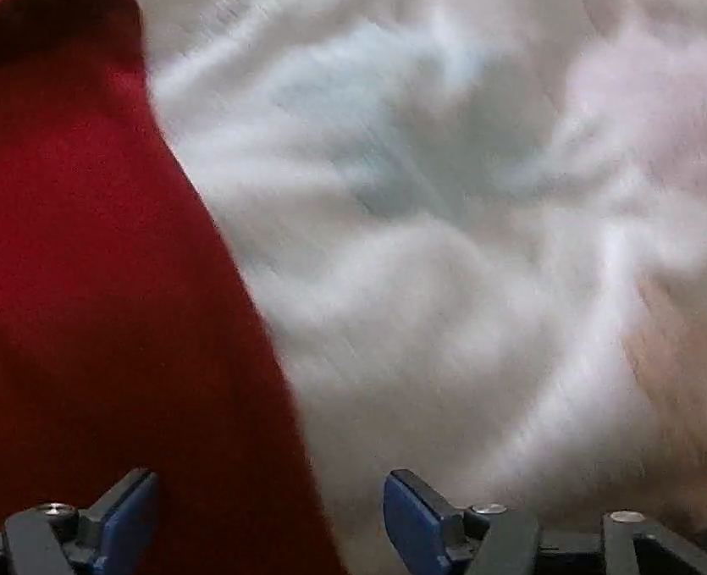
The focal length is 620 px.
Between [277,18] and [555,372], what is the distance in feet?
0.764

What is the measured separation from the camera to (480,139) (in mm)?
262

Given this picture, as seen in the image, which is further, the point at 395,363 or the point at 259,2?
the point at 259,2

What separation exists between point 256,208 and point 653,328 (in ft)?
0.437

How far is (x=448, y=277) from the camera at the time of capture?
19.2cm

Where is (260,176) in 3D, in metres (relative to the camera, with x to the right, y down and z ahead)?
(-0.031, -0.038, 0.212)

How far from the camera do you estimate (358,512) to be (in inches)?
5.63

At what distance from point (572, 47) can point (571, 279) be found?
19.3 cm

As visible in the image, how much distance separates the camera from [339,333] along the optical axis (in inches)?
6.66

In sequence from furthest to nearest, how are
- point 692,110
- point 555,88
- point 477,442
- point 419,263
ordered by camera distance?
1. point 555,88
2. point 692,110
3. point 419,263
4. point 477,442

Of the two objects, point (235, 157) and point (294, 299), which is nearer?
point (294, 299)

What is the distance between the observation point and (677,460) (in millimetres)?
176

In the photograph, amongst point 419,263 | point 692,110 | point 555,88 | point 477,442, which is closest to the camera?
point 477,442

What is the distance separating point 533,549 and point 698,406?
0.130 metres

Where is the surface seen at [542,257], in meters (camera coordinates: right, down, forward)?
(0.068, -0.011, 0.220)

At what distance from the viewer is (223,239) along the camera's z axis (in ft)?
0.620

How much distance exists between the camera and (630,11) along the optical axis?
0.366 meters

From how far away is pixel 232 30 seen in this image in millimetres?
303

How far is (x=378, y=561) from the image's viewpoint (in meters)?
0.136

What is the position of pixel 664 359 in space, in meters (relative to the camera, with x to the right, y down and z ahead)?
(0.099, 0.021, 0.182)

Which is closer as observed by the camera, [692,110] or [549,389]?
[549,389]

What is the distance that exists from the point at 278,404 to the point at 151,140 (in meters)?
0.130

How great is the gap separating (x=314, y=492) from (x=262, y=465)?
0.014 meters
